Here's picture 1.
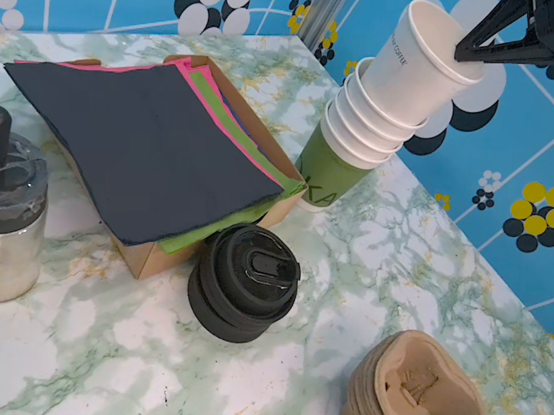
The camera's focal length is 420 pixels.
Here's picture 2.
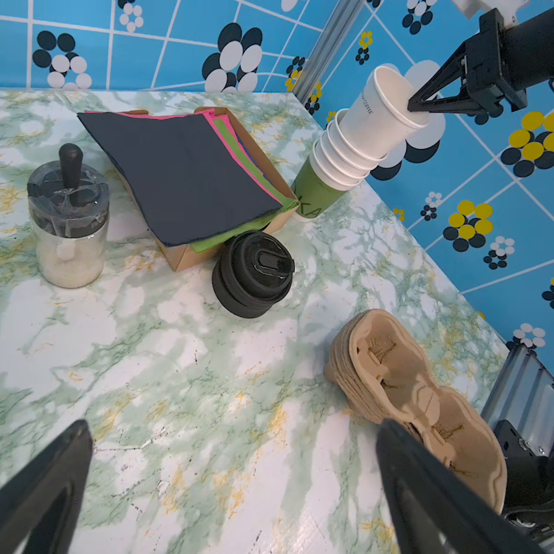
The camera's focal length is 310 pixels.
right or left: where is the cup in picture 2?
Right
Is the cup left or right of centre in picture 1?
Right
